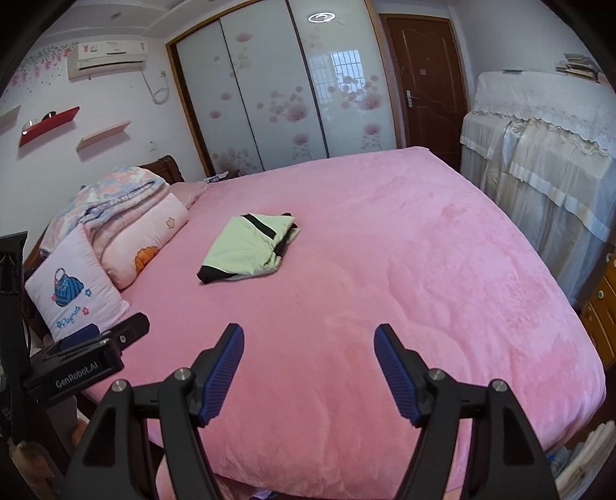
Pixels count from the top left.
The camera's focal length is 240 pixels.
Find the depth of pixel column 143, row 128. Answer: 146.5 cm
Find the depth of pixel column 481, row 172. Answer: 132.8 cm
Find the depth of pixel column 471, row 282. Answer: 44.5 cm
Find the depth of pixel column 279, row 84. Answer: 177.2 cm
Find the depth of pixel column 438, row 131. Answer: 227.4 cm
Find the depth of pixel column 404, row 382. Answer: 7.6 cm
